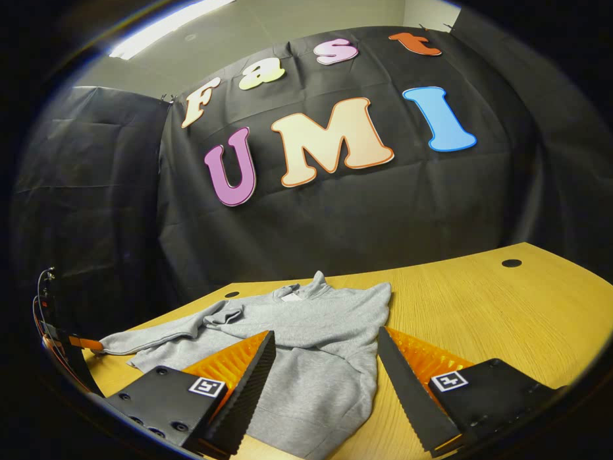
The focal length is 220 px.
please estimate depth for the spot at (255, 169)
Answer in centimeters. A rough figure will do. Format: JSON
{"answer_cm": 75}
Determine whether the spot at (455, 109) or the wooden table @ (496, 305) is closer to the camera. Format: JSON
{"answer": "wooden table @ (496, 305)"}
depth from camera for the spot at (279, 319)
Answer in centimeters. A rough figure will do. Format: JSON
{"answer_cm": 40}
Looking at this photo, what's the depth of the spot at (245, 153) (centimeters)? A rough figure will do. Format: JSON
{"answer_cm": 75}
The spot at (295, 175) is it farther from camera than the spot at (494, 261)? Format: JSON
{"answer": true}
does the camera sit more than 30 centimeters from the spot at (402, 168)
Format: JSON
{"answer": true}
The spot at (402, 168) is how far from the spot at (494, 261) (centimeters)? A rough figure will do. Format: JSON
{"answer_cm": 41}
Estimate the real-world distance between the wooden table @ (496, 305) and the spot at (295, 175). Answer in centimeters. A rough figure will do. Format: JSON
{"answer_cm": 68}
